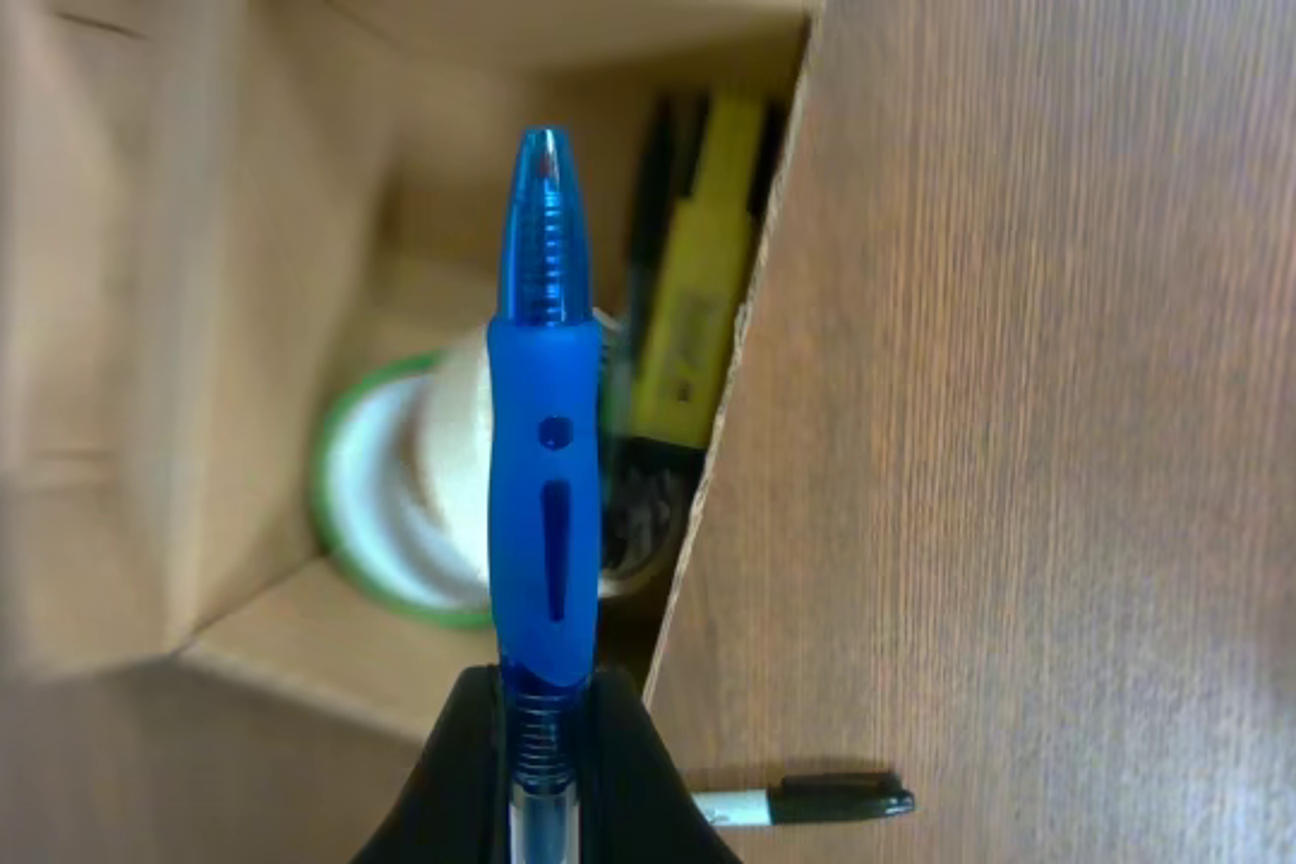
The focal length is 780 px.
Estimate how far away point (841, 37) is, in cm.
23.6
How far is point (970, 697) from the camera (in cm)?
26.8
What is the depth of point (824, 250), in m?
0.25
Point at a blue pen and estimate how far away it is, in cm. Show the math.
Pixel: (541, 334)
Opposite edges: (490, 495), (598, 495)
Span in pixels = 598 - 490 = 108 px
Actual span ≈ 1.1 cm
Distance from the camera = focal length × actual span / span in pixels = 780 × 1.1 / 108 = 7.9 cm
